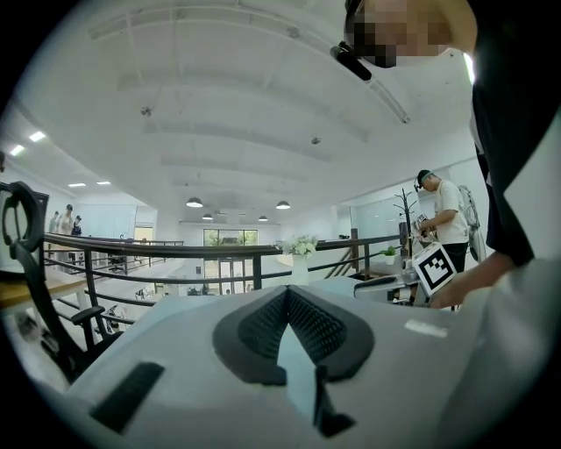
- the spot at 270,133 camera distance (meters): 3.05
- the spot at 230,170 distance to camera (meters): 4.31
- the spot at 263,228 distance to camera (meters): 6.71
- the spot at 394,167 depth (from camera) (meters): 2.59
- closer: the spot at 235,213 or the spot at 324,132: spot at 324,132
